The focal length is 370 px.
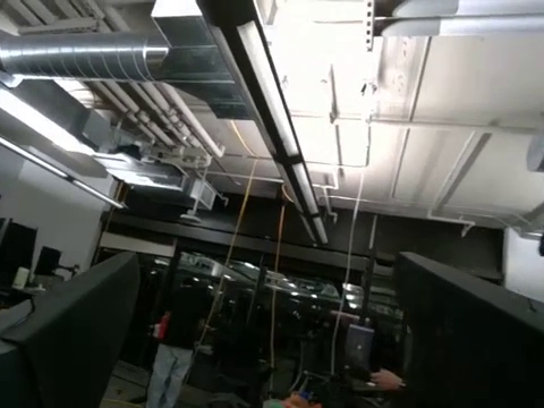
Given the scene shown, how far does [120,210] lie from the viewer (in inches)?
204.64

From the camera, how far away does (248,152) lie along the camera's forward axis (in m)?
4.325

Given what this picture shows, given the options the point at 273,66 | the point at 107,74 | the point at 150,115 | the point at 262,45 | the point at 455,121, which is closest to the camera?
the point at 262,45

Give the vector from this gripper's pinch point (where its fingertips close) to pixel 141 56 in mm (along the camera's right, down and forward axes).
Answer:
(-748, -865, 1929)

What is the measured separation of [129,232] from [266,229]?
198.8 cm

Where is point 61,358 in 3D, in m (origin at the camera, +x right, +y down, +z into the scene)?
(-0.039, 0.029, 0.064)

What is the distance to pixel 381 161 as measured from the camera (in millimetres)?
3908

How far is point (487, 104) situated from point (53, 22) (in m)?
3.127

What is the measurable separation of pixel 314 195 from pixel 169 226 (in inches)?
112.35

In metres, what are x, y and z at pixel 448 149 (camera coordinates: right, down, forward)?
(1.568, -0.491, 3.441)

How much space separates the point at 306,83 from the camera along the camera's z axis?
2952 mm

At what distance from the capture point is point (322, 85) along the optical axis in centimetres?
294.3

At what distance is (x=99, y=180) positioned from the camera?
15.722ft

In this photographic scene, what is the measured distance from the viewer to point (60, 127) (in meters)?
3.126

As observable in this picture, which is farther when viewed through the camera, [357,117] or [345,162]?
[345,162]

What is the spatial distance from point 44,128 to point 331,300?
3688mm

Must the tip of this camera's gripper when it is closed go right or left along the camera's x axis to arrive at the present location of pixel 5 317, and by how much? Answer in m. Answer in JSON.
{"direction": "left", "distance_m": 0.048}

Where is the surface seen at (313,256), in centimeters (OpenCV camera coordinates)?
(53.4, 69.8, 493.0)

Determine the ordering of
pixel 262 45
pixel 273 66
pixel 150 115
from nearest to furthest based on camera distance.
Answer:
pixel 262 45 < pixel 273 66 < pixel 150 115

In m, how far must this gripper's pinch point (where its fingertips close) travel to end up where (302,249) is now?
4.945

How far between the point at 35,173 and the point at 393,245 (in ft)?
15.180

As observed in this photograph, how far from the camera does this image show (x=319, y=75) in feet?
9.287

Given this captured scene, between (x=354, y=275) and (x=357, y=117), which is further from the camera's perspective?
(x=354, y=275)

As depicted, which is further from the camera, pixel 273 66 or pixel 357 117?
pixel 357 117

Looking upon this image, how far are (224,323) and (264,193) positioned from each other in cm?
188.1

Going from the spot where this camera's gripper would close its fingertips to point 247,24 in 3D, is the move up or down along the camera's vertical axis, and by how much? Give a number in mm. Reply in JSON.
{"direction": "up", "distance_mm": 671}

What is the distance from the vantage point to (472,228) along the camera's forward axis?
4829 mm
